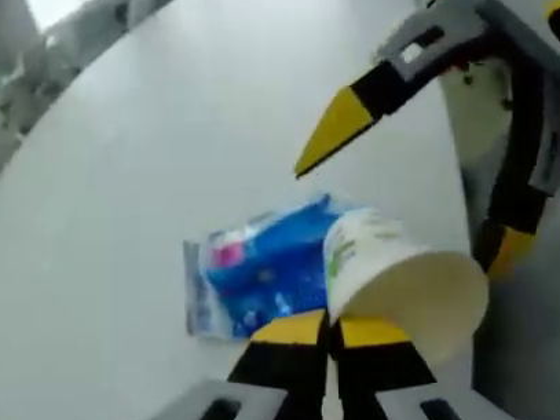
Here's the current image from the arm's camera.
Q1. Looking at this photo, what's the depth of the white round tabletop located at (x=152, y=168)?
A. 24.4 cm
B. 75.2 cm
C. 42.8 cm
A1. C

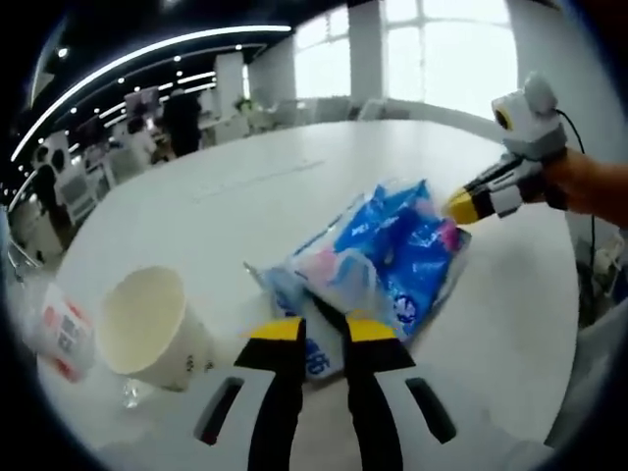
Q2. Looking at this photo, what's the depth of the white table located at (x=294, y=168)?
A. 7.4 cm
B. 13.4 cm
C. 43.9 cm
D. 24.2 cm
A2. C

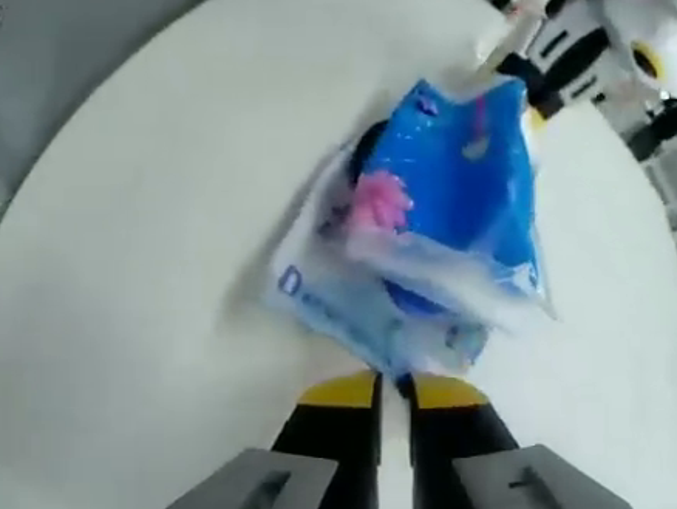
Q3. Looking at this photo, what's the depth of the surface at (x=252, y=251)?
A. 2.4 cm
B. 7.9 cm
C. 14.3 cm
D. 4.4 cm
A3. C

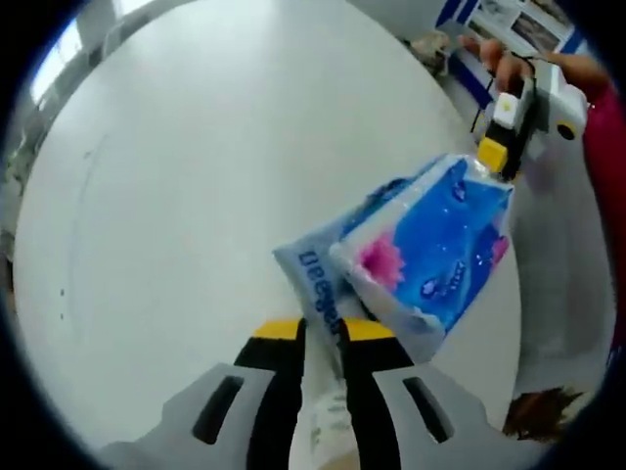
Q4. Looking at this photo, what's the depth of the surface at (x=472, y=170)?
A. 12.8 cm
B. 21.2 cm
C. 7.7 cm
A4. A

